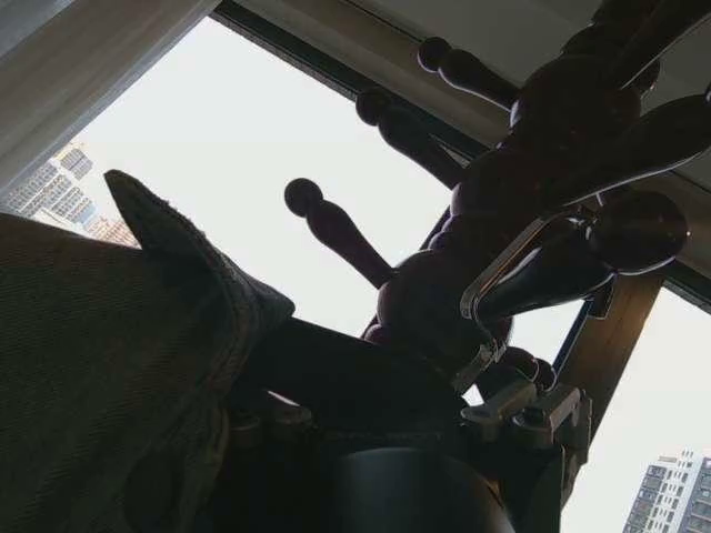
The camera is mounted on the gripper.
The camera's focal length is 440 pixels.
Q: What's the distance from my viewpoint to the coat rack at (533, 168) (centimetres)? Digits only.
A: 28.8
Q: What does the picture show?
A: An upward view of a dark, glossy rack with knobbed pegs and some fabric beside it, in front of bright windows with tall buildings outside.
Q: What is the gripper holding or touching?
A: It's too dark to be sure, but the gripper seems to be at or near some dark fabric.
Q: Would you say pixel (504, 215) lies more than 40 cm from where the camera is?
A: nope
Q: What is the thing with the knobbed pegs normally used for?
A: Hanging coats and other clothes
